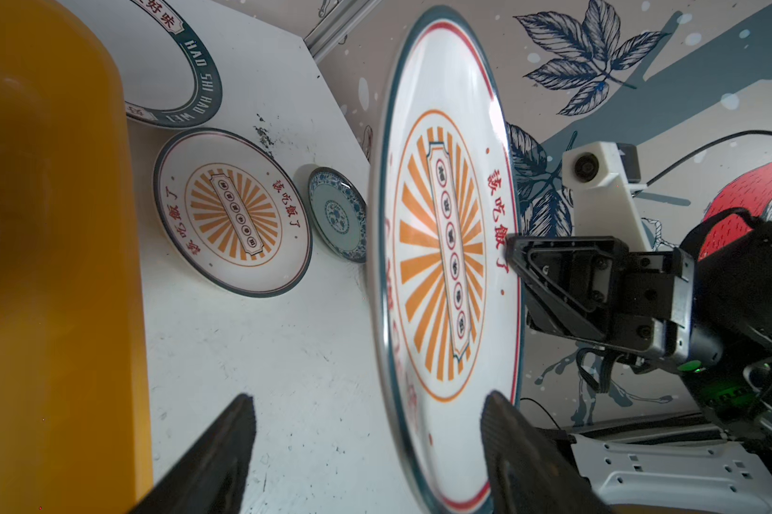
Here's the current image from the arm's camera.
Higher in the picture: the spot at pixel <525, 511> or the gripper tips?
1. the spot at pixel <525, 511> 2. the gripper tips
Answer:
2
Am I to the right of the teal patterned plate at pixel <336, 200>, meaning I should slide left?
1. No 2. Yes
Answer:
2
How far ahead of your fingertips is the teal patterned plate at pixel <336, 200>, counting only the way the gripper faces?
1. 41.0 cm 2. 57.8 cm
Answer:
1
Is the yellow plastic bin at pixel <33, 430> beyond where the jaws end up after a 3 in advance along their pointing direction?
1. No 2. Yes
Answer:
1
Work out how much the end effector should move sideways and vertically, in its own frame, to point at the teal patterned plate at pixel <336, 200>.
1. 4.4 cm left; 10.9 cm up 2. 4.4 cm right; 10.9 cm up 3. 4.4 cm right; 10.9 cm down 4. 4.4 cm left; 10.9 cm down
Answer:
4
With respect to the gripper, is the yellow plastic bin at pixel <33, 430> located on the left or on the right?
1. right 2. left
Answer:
2
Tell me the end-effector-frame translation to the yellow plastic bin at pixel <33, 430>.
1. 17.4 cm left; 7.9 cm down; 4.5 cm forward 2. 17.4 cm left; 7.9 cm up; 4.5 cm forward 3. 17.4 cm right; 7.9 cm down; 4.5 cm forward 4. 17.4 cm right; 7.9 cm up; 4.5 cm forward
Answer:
1
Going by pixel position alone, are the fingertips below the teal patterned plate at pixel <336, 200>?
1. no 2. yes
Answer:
2
